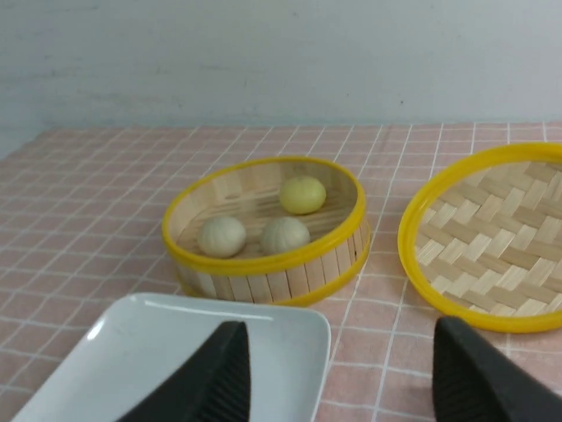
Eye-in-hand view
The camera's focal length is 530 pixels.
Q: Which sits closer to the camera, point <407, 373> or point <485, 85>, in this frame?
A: Point <407, 373> is nearer.
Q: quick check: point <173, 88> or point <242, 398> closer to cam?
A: Should be point <242, 398>.
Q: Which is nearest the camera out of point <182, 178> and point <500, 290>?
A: Pretty sure it's point <500, 290>.
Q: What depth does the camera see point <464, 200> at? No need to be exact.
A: Estimated at 23in.
